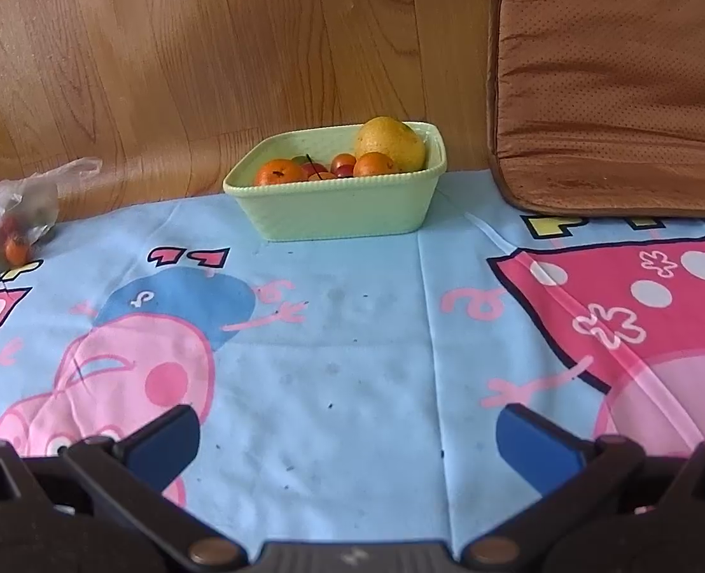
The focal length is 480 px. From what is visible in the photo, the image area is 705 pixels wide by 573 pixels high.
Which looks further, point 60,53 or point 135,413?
point 60,53

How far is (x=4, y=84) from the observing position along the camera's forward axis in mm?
445

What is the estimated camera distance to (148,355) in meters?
0.277

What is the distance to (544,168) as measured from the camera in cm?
41.3

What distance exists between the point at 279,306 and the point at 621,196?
0.289 meters

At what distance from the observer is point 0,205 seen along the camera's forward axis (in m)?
0.399

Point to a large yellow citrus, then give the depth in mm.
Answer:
[392,142], 405 mm

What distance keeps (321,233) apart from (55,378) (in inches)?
8.78

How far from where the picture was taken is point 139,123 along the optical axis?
487 mm

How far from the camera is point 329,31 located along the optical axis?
421mm

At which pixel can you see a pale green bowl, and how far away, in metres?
(342,204), 0.339 metres

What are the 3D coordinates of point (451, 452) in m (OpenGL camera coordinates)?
(0.044, -0.073, -0.197)

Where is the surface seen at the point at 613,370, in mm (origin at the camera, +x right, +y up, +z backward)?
(135, -43, -216)

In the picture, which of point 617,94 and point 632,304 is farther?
point 617,94

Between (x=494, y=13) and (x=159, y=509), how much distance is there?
0.474 m

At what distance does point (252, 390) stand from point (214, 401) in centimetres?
2.2

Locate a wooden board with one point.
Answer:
(189, 7)

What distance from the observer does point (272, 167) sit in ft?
1.121

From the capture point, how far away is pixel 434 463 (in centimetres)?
19.4

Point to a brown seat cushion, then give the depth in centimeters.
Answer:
[628, 97], 41.5 centimeters

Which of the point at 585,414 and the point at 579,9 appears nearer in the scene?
the point at 585,414
